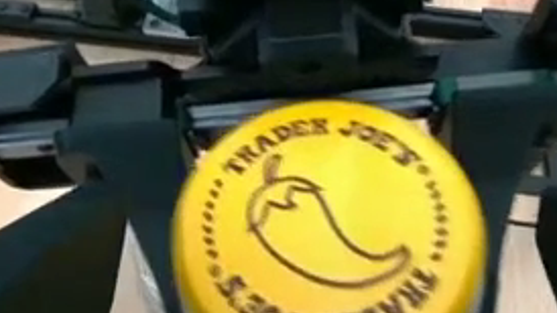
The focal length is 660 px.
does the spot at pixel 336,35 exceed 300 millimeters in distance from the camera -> no
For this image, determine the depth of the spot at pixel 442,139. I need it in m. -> around 0.153 meters
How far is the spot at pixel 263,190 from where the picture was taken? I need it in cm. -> around 10.6 centimeters
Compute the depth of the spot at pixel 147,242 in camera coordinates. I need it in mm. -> around 151 millimeters
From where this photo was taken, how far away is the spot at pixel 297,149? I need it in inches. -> around 4.3 inches
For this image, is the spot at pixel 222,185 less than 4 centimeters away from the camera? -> no
